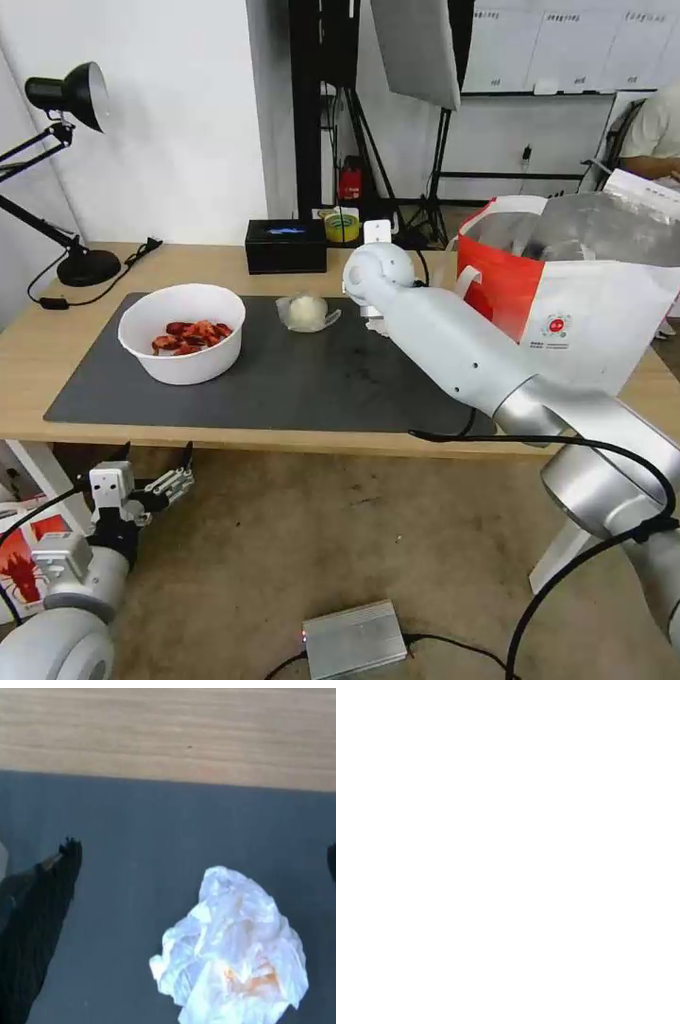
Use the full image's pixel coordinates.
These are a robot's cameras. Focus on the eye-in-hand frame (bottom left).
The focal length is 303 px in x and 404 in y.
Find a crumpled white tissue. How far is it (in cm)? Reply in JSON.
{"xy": [232, 968], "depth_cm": 16.4}
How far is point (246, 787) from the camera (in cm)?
24.5
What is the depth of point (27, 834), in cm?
20.5
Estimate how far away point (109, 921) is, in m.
0.191
